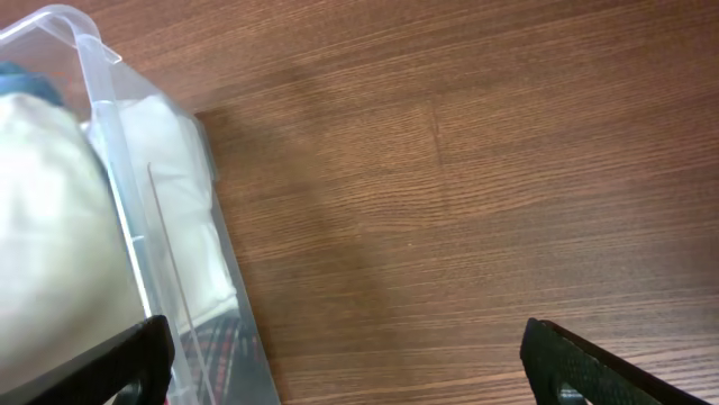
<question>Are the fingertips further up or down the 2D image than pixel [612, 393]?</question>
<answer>up</answer>
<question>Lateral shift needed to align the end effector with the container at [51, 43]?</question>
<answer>left: 7.5 in</answer>
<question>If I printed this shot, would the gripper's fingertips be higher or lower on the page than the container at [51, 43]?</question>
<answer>lower</answer>
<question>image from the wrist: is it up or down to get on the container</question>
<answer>up</answer>
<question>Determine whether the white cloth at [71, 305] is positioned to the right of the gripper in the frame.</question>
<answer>no</answer>
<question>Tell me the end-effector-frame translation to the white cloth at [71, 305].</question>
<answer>left: 5.9 in, down: 2.2 in and forward: 3.0 in</answer>
